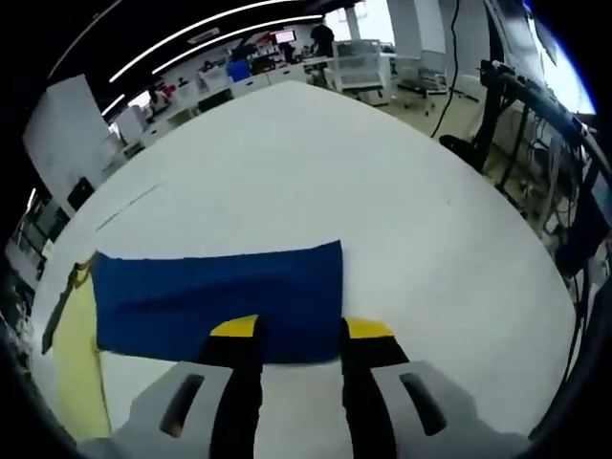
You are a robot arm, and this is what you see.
> Let me know the depth of pixel column 399, row 313. Reply in plain English.
I'd estimate 0.112 m.
> distance from camera to pixel column 310, row 126? Reply in plain English.
Around 0.316 m.
> how far away is pixel column 249, row 256 from the camera in this shot
Reply in plain English.
About 0.166 m.
> distance from camera to pixel column 370, row 272? Reply in plain English.
Close to 0.135 m.
